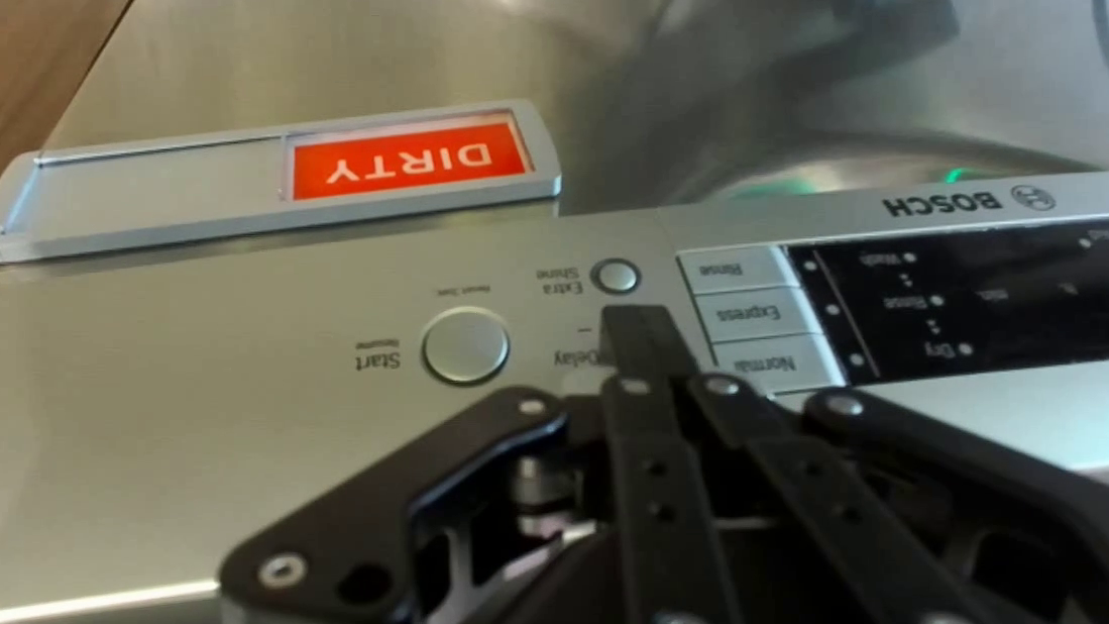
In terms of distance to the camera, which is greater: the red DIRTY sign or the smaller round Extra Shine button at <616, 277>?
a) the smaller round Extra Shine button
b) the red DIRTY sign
b
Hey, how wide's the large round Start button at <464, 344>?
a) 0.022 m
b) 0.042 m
a
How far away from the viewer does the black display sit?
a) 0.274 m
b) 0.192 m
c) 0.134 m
b
